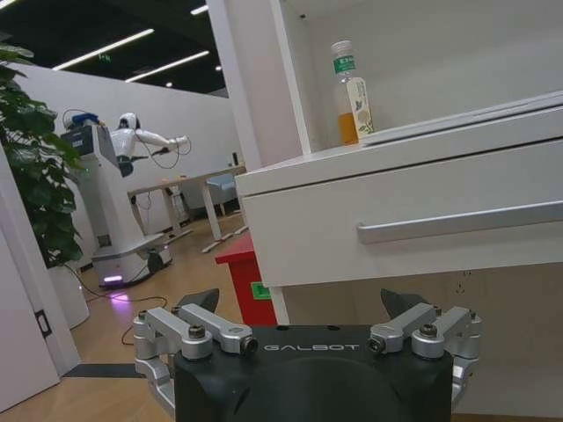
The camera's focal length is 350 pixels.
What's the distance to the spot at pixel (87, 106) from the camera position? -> Maybe 13.0 feet.
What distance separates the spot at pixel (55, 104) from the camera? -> Around 11.8 feet.
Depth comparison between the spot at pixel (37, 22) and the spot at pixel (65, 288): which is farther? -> Probably the spot at pixel (37, 22).
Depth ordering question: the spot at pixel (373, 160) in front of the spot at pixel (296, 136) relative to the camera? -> yes
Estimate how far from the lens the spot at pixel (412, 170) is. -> Looks like 1.2 feet.
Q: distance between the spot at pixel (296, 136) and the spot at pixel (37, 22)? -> 22.6 feet
